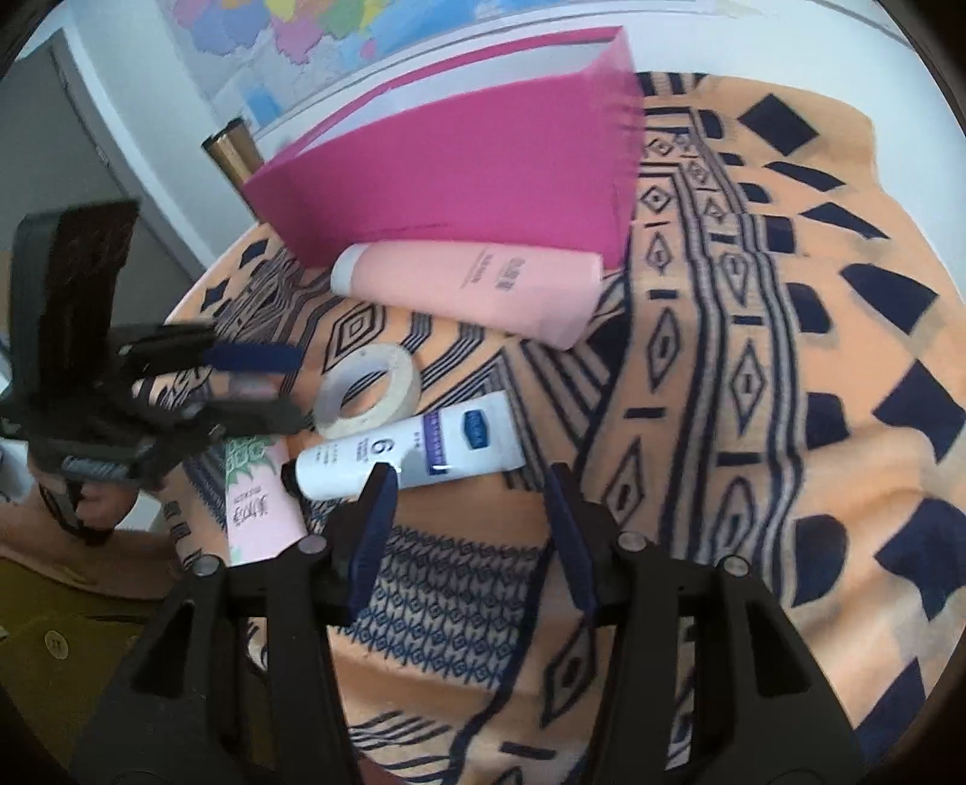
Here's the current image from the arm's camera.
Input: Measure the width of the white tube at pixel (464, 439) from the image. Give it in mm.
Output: 25 mm
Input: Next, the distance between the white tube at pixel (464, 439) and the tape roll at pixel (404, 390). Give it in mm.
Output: 46 mm
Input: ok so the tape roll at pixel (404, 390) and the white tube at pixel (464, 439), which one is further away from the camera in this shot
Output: The tape roll
